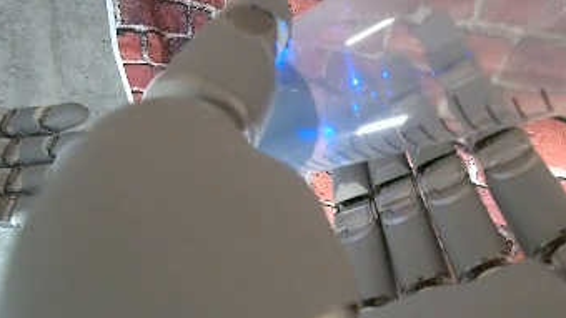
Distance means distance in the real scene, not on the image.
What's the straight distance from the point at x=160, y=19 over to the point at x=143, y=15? 52 millimeters
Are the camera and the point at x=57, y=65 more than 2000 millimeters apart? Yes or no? no
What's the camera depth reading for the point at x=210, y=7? 865 millimeters
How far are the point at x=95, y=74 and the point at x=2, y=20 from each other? 162 millimeters
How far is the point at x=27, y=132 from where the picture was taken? 297 millimeters
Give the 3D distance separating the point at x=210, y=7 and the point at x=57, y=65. 321 millimeters
